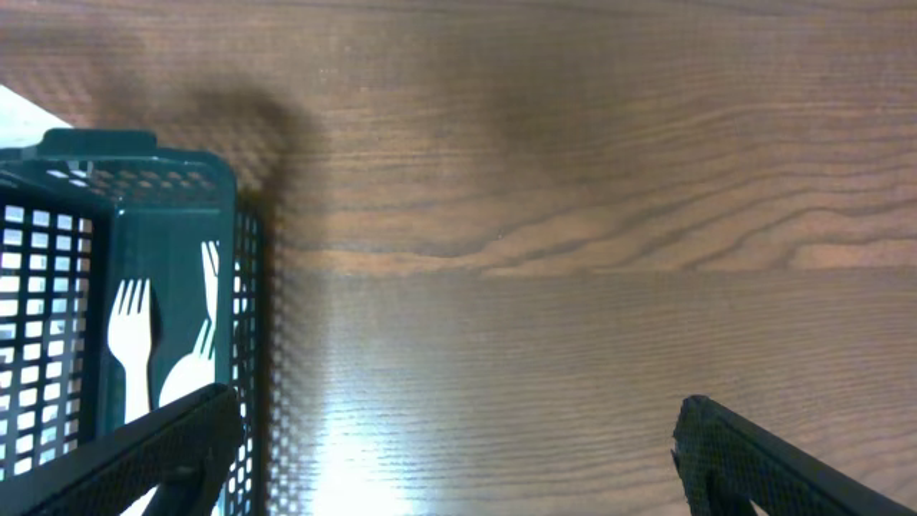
In this image, the black basket near [116, 202] sits on the gripper's left.
In the left-right direction, the fork near [129, 321] is displaced from the claw by 21 centimeters to the left.
